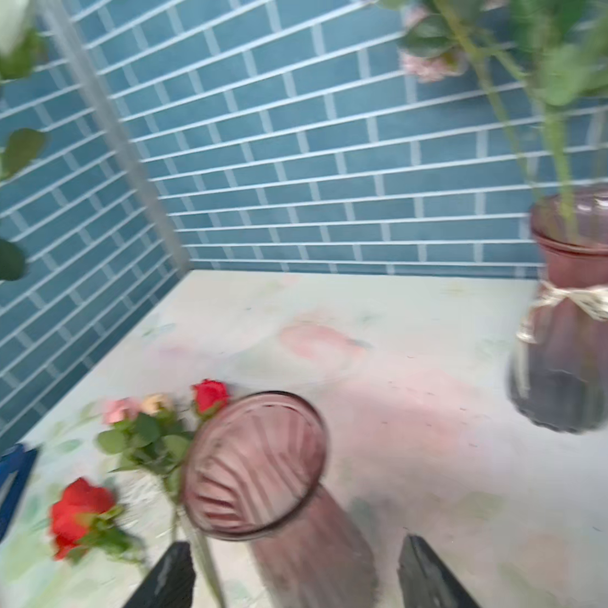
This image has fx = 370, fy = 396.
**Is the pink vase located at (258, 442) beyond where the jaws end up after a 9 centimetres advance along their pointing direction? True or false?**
true

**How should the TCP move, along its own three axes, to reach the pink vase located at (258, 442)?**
left by 2.0 centimetres, down by 8.6 centimetres and forward by 14.1 centimetres

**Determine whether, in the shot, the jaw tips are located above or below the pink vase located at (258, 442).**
below

